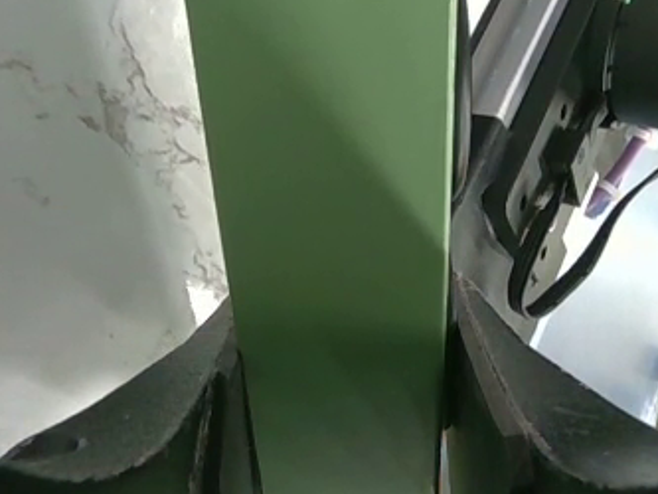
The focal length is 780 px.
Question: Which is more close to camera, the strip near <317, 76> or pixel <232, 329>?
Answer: The strip near <317, 76>.

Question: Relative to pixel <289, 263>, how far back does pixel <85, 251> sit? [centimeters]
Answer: 3.3 centimetres.

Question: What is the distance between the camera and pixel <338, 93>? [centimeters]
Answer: 8.8 centimetres.

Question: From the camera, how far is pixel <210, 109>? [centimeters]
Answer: 8.8 centimetres.

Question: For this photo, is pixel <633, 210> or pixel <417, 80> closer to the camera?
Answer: Pixel <417, 80>.

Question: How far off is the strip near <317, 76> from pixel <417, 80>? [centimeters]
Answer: 1.1 centimetres.

